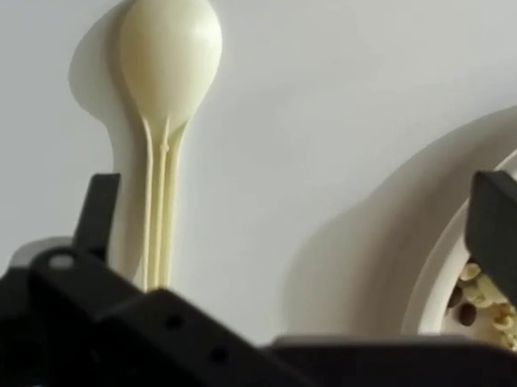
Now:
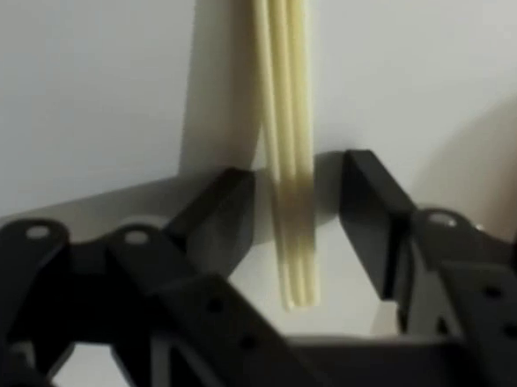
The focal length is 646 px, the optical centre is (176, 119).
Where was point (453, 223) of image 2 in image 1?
on the gripper
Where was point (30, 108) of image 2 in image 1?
[26, 235]
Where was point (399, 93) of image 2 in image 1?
[265, 206]
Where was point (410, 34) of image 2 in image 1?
[264, 170]
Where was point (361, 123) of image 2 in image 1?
[242, 227]
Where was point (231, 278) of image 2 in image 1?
on the gripper
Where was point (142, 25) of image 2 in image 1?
[85, 185]
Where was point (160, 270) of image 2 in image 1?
on the gripper
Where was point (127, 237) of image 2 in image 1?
on the gripper
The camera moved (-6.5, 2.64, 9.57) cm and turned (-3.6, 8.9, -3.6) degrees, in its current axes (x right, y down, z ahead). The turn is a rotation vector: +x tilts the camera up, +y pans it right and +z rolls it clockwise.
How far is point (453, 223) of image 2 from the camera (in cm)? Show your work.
Same point in image 1: it moves with the camera, so can't triangulate
Depth ≈ 12.7 cm
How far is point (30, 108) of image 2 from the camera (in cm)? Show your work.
Same point in image 1: (26, 235)
Lens distortion: small
Without the rotation = (26, 235) rotated by (3.6, -8.9, 3.6) degrees = (-89, 185)
Disparity in x = -89 - 30 = -119 px
Pixels from centre = -89 - 176 = -265 px
Depth = (focal length · move right - pixels from centre · move ahead) / disparity = (646 · (-6.5) - (-265) · 9.57) / (-119) = (-4199 - (-2536.05)) / (-119) = -1662.95 / (-119) = 14.0 cm
